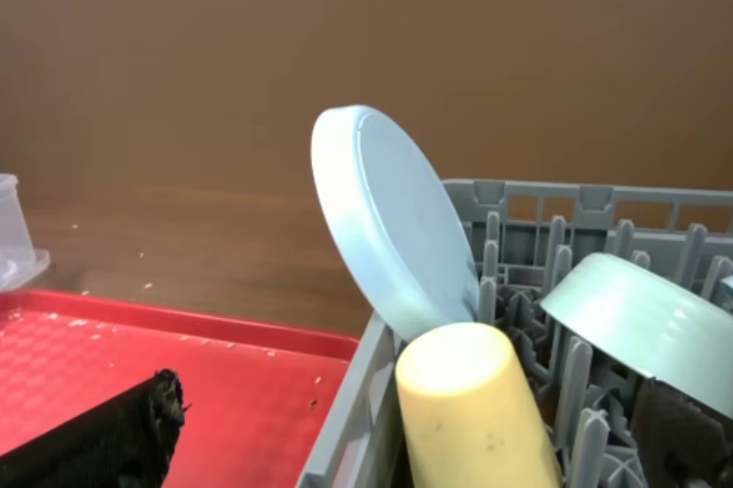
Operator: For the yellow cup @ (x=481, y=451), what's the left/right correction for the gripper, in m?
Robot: right by 0.032 m
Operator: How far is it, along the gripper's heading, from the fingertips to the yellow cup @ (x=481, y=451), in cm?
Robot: roughly 7.6 cm
